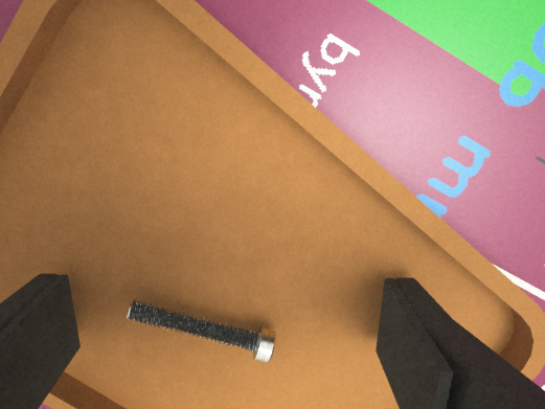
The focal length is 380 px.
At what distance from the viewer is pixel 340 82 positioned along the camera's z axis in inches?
3.63

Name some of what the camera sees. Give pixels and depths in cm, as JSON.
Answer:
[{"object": "bolt", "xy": [234, 336], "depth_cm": 10.7}, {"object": "tray", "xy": [190, 227], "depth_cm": 10.2}]

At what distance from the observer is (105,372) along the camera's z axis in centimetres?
11.9

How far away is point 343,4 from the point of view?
87mm

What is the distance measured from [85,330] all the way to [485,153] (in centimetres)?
12.3

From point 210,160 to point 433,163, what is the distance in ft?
0.189

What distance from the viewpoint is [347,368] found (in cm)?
11.8

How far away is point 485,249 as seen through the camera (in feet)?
0.354

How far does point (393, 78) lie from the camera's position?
9.2 centimetres

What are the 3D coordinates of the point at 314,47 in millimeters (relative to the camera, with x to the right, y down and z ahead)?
(10, -37, 90)

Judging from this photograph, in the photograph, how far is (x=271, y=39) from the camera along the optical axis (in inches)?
3.49

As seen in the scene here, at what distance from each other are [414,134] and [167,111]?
2.43 inches

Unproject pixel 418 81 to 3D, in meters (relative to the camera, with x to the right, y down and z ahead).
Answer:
(0.035, -0.030, 0.092)

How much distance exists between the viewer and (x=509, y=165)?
10.0 centimetres
